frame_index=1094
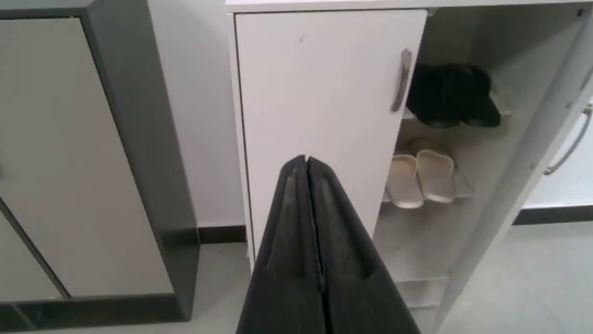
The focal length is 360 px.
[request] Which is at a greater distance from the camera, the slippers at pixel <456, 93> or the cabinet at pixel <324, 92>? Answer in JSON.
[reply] {"answer": "slippers"}
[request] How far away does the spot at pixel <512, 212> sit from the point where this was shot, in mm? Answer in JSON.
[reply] {"answer_mm": 638}
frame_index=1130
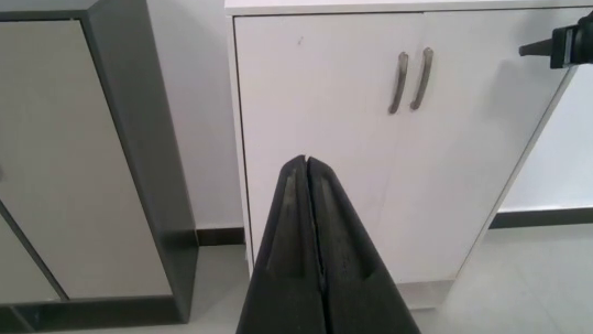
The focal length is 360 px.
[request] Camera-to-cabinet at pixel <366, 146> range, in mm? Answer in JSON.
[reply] {"answer_mm": 562}
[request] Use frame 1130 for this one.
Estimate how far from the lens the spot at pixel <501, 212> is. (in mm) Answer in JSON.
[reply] {"answer_mm": 1085}
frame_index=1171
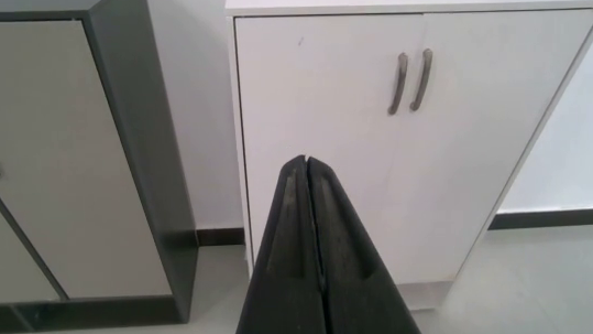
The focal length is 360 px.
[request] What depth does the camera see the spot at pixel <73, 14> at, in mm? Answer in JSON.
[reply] {"answer_mm": 412}
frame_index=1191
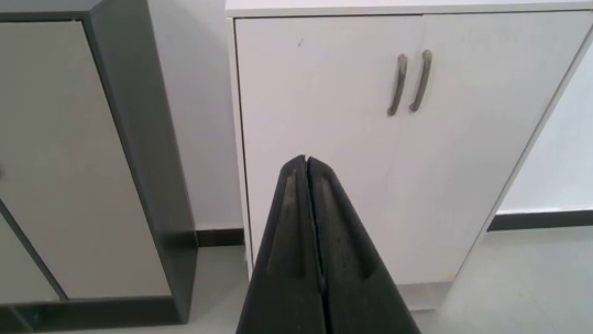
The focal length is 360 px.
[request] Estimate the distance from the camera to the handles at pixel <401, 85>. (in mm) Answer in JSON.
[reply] {"answer_mm": 497}
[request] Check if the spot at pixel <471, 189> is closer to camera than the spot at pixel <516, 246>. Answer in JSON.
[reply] {"answer": true}
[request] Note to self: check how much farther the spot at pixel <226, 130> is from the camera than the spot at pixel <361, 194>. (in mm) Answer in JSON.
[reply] {"answer_mm": 196}
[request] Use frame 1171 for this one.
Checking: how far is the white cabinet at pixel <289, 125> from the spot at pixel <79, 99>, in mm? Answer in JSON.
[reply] {"answer_mm": 288}
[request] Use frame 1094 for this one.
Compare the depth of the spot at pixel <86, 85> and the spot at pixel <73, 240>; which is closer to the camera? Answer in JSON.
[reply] {"answer": "spot at pixel <86, 85>"}
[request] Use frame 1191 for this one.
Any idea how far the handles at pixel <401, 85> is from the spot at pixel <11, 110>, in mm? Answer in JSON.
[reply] {"answer_mm": 528}
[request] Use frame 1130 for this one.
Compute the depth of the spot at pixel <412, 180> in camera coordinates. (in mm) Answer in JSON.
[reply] {"answer_mm": 616}
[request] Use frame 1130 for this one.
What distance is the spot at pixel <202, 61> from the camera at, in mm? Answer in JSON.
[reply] {"answer_mm": 719}
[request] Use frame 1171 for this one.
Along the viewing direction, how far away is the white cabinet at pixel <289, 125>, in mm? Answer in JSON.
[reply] {"answer_mm": 526}
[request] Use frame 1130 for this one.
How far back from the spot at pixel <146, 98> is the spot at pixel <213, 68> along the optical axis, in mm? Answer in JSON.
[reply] {"answer_mm": 109}
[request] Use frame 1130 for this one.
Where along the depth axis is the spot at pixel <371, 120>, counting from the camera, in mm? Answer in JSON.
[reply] {"answer_mm": 535}
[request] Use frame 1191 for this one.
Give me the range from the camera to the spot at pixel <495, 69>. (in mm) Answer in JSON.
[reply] {"answer_mm": 510}
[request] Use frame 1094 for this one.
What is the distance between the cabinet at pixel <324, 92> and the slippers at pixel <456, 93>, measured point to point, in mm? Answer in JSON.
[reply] {"answer_mm": 271}
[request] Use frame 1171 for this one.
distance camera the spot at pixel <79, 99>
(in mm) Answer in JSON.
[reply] {"answer_mm": 469}
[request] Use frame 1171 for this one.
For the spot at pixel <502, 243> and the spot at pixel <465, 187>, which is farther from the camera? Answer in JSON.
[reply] {"answer": "spot at pixel <502, 243>"}
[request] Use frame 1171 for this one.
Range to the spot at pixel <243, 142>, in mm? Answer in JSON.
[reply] {"answer_mm": 531}
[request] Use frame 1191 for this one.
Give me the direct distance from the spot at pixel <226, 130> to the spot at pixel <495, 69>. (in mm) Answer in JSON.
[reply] {"answer_mm": 535}
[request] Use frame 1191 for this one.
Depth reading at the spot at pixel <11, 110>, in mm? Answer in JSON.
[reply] {"answer_mm": 467}
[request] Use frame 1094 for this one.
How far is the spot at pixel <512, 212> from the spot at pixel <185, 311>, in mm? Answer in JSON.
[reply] {"answer_mm": 706}
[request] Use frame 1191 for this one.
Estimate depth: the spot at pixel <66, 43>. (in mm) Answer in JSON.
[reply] {"answer_mm": 426}
